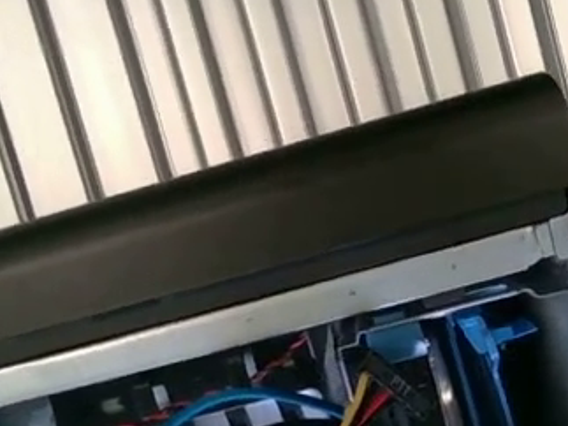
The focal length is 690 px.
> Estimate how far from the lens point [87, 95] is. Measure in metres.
About 0.363 metres.
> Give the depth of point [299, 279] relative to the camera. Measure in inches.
About 7.3 inches.
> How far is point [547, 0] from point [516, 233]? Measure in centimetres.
About 20.6 centimetres.
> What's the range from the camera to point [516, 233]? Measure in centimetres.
About 17.9 centimetres.
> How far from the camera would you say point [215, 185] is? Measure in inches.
About 7.5 inches.
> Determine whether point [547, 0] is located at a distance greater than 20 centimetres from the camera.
Yes.
